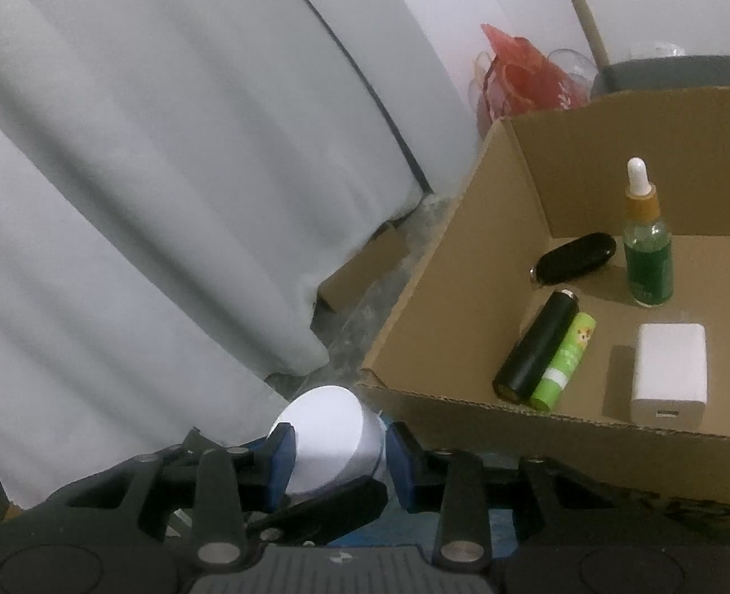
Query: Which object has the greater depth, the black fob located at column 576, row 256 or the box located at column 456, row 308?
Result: black fob
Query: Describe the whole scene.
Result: A black gripper is at the bottom of the view, with a white round object between its fingers. To the right is an open cardboard box holding a dropper bottle with green contents, a white charger, a green tube, a black cylinder and a small black oval object. A pale curtain hangs on the left, and a red plastic bag is in the background.
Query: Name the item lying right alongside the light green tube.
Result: A black cylinder
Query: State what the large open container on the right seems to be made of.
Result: It seems to be made of brown corrugated cardboard.
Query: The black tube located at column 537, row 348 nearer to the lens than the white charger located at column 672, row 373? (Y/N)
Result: N.
